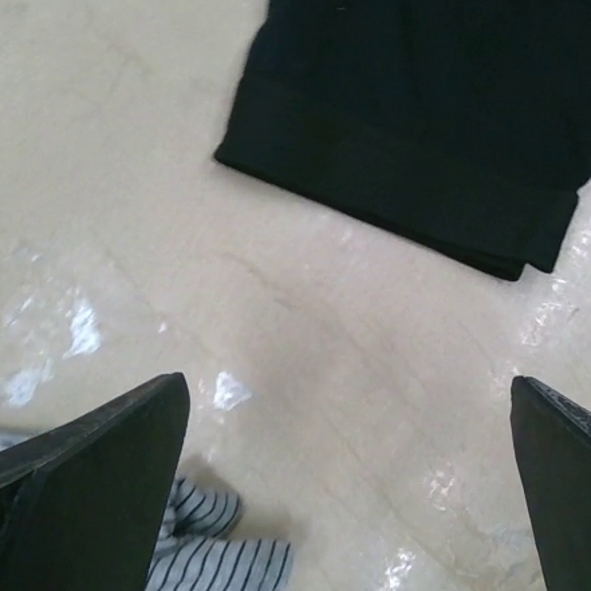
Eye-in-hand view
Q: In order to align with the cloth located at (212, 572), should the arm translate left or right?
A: Left
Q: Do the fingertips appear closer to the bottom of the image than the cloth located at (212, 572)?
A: No
